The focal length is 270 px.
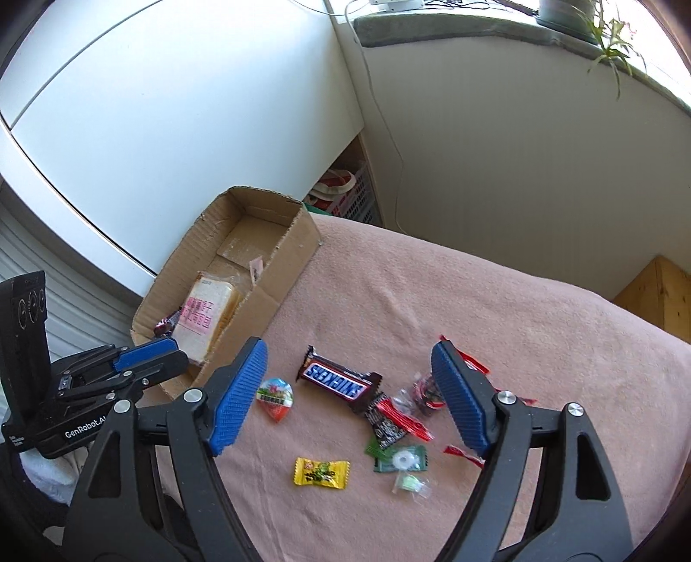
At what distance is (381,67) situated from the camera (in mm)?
467

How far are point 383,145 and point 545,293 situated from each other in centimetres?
61.4

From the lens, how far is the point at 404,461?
0.602 feet

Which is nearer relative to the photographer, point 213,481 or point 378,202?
point 213,481

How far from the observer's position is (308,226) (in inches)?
11.49

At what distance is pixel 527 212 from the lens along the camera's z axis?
582mm

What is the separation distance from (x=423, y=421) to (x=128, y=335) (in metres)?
0.571

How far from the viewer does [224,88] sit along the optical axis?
0.316 metres

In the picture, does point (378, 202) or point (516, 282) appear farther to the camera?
point (378, 202)

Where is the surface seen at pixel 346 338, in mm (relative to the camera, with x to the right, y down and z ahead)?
(0, 64, 260)

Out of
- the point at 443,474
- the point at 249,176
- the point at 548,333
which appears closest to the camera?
the point at 443,474

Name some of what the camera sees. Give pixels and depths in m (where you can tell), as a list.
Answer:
- yellow candy [321, 473]: 0.189 m
- green mint [399, 458]: 0.186 m
- pink cloth [496, 302]: 0.233 m
- white cabinet [172, 108]: 0.263 m
- wooden crate [656, 294]

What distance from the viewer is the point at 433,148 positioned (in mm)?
597

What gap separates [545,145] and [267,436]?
698mm

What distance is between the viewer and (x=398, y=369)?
0.231 metres

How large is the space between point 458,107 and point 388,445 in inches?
24.13

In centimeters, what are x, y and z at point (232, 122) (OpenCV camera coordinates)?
(-19.0, -25.2, 36.1)

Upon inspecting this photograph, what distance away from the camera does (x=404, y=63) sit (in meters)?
0.434
